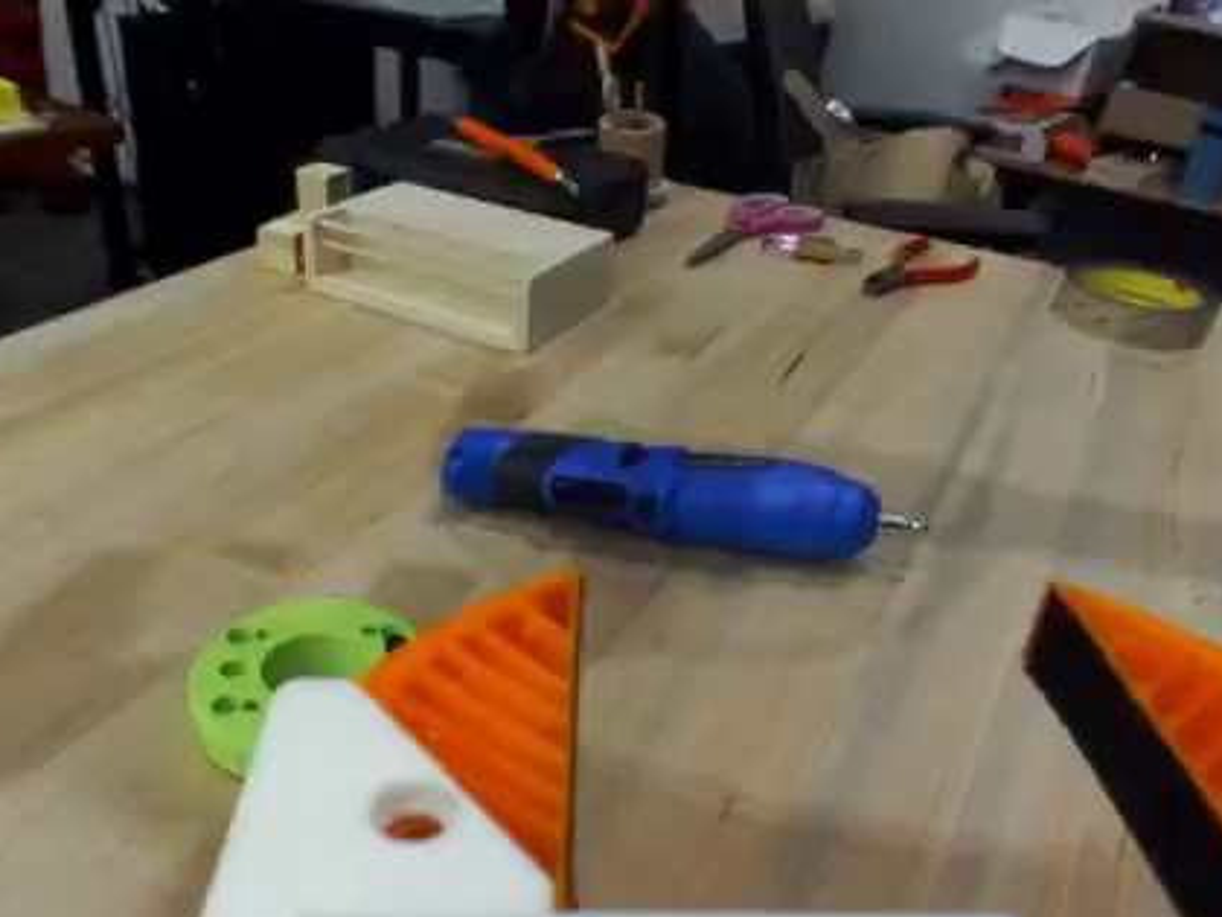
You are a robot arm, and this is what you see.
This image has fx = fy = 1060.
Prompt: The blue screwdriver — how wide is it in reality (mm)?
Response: ~45 millimeters

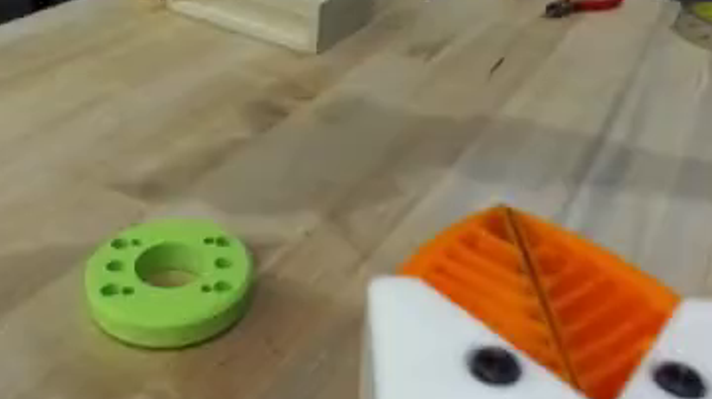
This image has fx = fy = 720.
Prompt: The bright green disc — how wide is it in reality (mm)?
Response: ~84 millimeters

